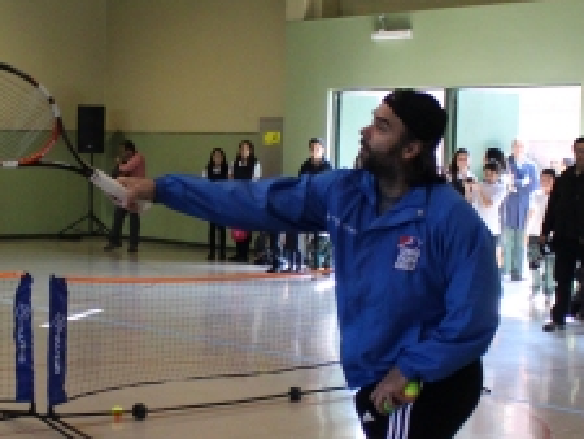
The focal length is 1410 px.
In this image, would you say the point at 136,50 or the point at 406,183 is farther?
the point at 136,50

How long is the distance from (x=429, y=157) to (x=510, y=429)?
5262 mm

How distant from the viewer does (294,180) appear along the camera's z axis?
533 cm

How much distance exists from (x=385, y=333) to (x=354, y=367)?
0.57ft

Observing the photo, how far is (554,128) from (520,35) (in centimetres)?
161

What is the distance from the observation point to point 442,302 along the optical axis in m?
5.07

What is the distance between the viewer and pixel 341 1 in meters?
23.6

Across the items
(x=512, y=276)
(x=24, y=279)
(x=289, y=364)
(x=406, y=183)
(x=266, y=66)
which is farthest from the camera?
(x=266, y=66)

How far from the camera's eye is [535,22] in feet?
65.0

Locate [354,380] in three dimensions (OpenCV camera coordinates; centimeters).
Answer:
(22, 58, 512)

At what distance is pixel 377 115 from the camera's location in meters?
5.09

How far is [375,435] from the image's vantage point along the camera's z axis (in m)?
5.09

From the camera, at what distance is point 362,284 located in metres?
5.11

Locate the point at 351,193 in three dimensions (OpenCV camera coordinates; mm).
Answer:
(214, -92, 5164)

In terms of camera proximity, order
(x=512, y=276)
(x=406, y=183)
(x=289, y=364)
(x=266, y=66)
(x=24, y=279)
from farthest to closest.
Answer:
(x=266, y=66), (x=512, y=276), (x=289, y=364), (x=24, y=279), (x=406, y=183)

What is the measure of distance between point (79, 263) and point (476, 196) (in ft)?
21.0

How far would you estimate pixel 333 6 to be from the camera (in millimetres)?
23531

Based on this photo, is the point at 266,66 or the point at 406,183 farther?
the point at 266,66

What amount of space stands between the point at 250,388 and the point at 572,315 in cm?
673

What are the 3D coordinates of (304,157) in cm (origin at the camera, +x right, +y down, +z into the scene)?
(20, -102, 2346)

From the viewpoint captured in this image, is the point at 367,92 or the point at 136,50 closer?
the point at 367,92

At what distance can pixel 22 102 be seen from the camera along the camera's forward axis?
7685 millimetres

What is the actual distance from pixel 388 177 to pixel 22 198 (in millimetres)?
23027
